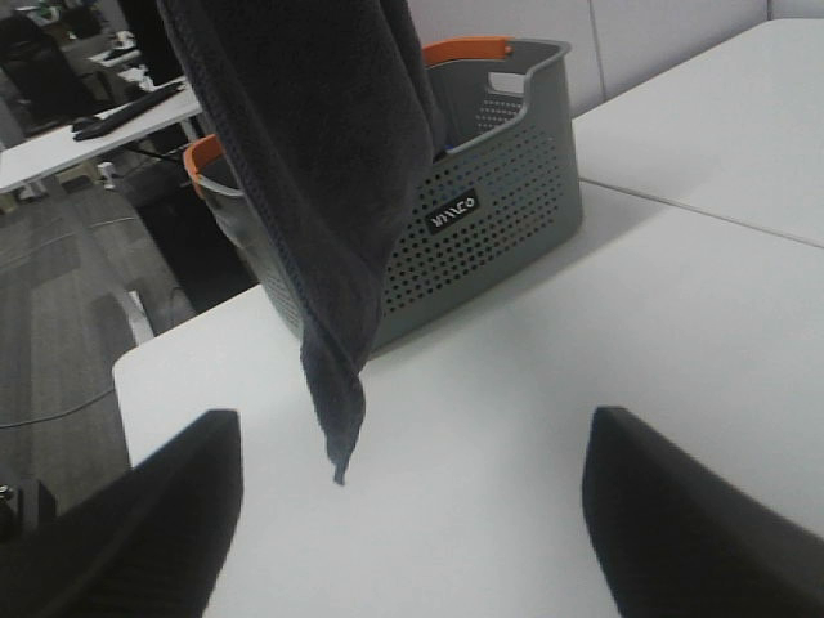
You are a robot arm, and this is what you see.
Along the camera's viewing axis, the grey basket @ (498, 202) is 0.504 m out.
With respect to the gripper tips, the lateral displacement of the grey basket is 0.076 m right.
